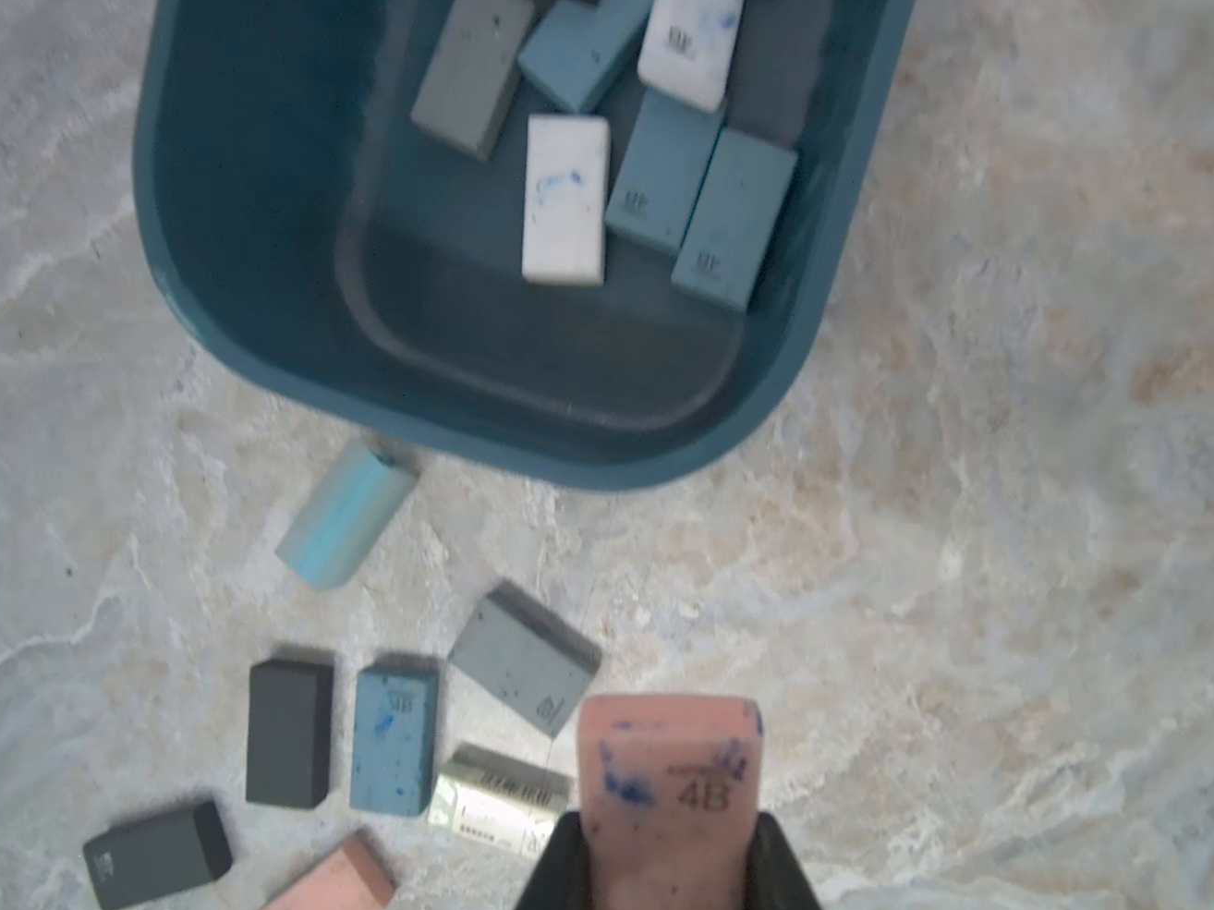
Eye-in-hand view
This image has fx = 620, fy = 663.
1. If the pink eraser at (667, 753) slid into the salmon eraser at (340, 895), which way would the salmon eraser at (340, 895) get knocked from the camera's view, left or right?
left
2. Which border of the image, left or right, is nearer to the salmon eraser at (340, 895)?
left
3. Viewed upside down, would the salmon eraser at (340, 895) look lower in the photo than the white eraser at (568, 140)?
no
